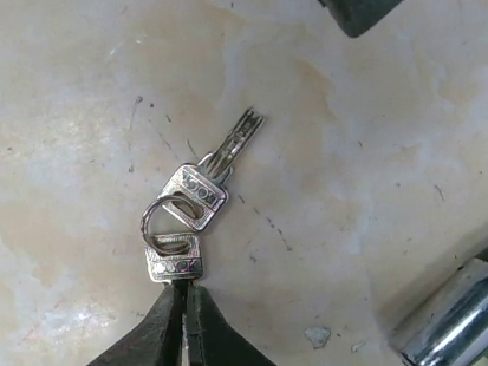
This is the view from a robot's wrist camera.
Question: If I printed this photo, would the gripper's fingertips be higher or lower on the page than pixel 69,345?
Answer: Higher

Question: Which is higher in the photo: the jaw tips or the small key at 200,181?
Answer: The small key at 200,181

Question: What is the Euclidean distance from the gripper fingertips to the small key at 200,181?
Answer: About 0.036 meters

